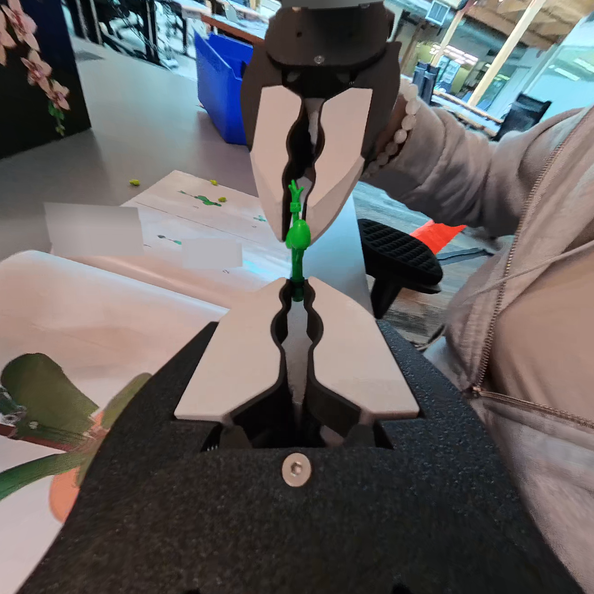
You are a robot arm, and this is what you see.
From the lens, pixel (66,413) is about 12.5 cm away.
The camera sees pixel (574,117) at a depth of 24.4 cm.
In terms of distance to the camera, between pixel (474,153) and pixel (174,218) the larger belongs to pixel (474,153).
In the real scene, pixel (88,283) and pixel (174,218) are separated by 11.1 cm, point to point.
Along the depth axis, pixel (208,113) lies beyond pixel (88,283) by 30.7 cm.
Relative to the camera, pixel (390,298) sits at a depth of 49.3 cm.
